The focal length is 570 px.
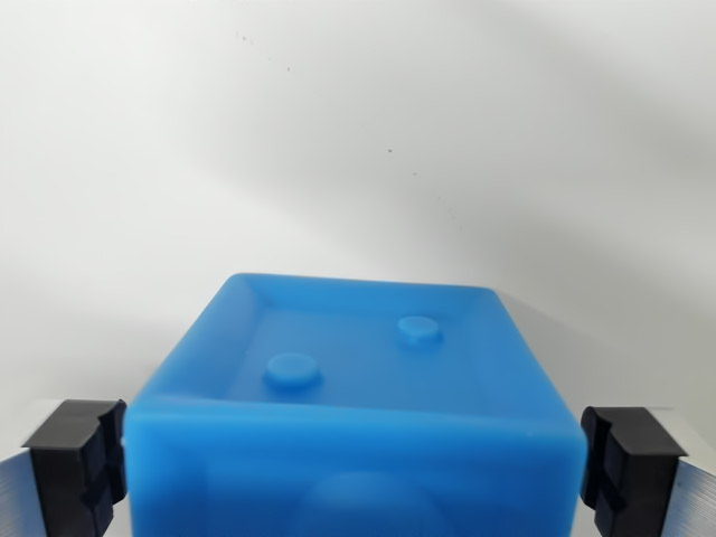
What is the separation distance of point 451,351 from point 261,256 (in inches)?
1.79

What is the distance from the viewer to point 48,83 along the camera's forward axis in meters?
0.104

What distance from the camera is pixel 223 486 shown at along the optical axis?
0.069 meters

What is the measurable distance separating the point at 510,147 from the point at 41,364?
0.106 meters

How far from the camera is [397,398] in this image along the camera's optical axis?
0.074 meters

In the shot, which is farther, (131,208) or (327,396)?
(131,208)

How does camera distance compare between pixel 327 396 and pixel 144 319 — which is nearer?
pixel 327 396

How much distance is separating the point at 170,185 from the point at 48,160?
23 millimetres

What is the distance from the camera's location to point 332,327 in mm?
94

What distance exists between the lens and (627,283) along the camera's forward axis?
0.376ft

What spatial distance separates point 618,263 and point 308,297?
0.204 feet

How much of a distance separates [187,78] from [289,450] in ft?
0.233

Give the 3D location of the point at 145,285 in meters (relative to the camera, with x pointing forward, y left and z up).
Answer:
(0.115, 0.045, -0.003)

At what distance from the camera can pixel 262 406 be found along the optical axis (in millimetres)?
68

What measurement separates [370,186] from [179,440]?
60 millimetres

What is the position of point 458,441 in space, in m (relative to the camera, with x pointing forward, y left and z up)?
(0.068, -0.011, -0.020)

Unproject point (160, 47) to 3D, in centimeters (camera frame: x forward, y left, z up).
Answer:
(10.2, 3.7, 4.0)

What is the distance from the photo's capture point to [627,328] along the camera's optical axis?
118 millimetres

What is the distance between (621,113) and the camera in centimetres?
10.5

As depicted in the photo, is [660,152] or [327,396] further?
[660,152]

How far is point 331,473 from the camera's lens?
0.069 metres
